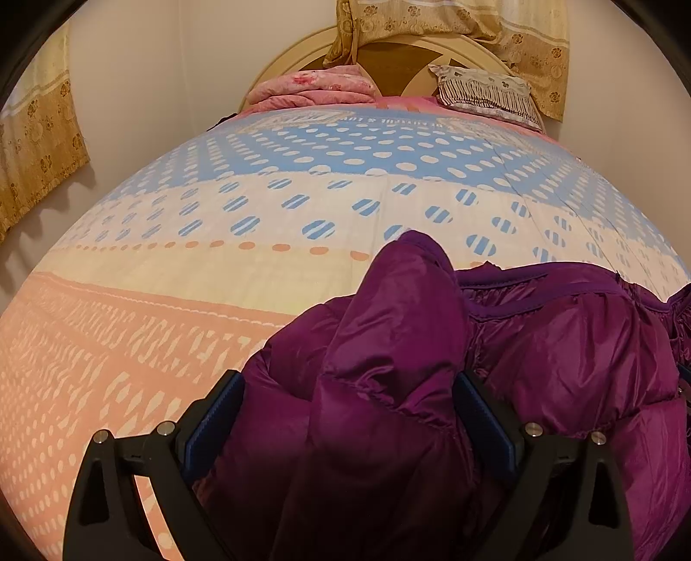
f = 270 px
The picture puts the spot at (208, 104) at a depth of 128.0 centimeters.
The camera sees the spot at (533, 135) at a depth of 72.5 centimeters.
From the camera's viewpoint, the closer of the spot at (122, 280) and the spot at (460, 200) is the spot at (122, 280).
